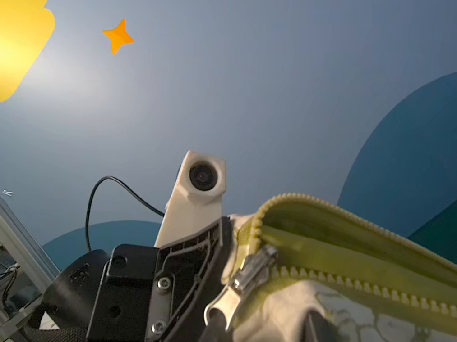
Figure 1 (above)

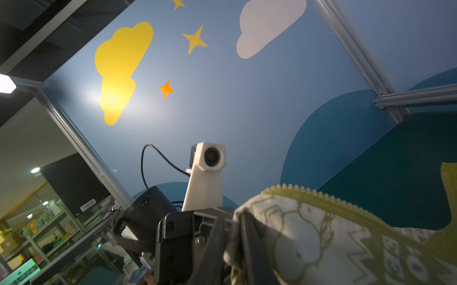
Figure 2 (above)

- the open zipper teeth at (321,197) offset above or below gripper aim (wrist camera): up by 1 cm
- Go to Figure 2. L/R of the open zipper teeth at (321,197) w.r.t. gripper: right
